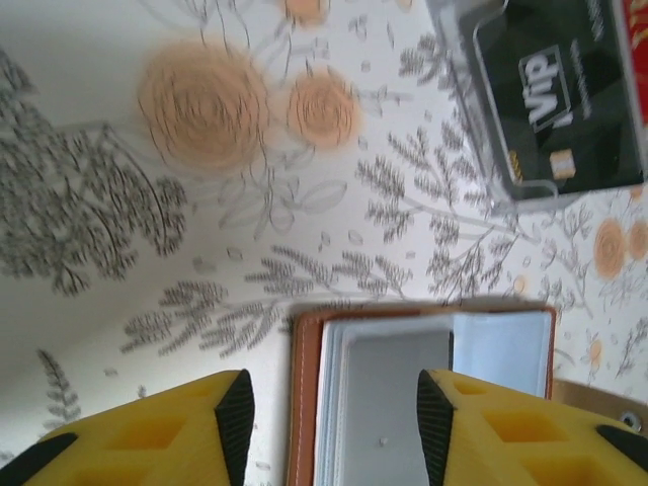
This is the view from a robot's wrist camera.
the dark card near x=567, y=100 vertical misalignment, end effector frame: 5 cm up
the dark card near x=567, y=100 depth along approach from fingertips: 10 cm
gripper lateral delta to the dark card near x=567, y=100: 10 cm to the right
